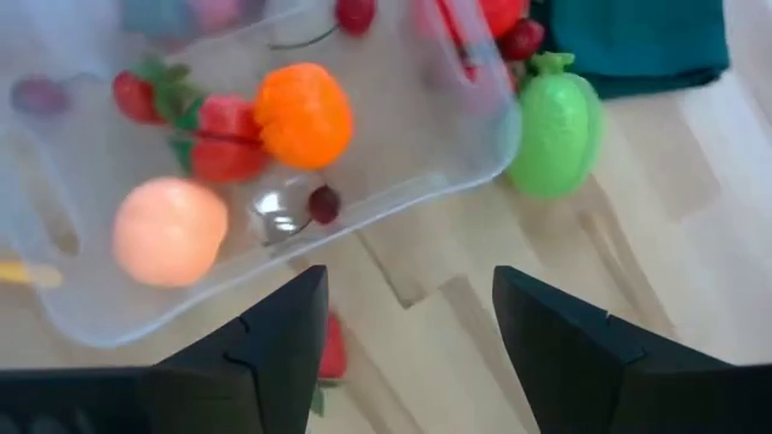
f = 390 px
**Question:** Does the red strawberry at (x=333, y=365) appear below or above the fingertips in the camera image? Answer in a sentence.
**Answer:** In the camera image, the red strawberry at (x=333, y=365) is below the fingertips.

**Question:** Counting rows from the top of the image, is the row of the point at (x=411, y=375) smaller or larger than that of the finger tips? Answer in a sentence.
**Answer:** The row number is larger for the point at (x=411, y=375).

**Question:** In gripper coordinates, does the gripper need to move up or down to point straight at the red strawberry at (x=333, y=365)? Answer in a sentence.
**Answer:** In the tool frame, the vertical direction toward the red strawberry at (x=333, y=365) is down.

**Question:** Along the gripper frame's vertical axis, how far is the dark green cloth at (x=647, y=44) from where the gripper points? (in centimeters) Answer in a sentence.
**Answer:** The up/down move of the end effector in its own frame that lines it up with the dark green cloth at (x=647, y=44) is 7.1 centimetres up.

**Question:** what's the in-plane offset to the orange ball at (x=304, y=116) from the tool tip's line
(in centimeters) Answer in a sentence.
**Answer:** The move is 4.8 centimetres to the left and 3.6 centimetres up.

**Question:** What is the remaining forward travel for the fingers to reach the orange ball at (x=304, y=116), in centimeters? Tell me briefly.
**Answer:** Still 8.9 centimetres.

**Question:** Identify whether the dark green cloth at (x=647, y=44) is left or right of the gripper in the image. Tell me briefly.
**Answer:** Confirmed: right.

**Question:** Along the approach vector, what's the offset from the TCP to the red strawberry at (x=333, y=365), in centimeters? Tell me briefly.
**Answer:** 7.3 centimetres.

